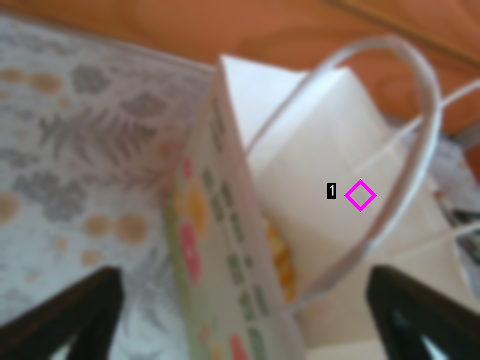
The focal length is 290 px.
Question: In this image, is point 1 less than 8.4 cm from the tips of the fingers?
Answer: No

